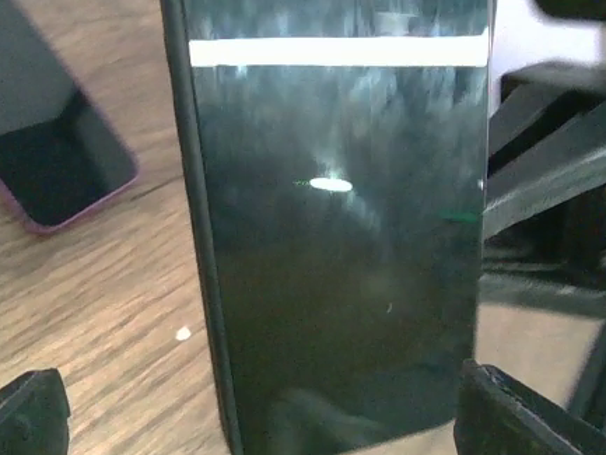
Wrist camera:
### Judging from the image, how far is point 216,409 from point 475,69 in millimeters? Reply in plain English.
approx 212 millimeters

### Is point 514,329 set back farther from the camera than point 116,200?
Yes.

### How far does point 298,329 lie from the point of view of this shot in millimeters? Reply in plain English.
Somewhere near 134 millimeters.

### How far do you reckon point 514,329 is from point 419,56 in millimeters? Reply in plain English.
389 millimeters or so.

### which one closer to camera, point 419,56 or point 102,343? Reply in plain English.
Point 419,56 is nearer the lens.

### I'm wondering how far point 298,329 is from point 116,200. (Unit: millimeters) Reply in plain English.
~184 millimeters

### Which would the camera see as farther away: point 475,69 or point 216,409? Reply in plain English.
Point 216,409 is more distant.

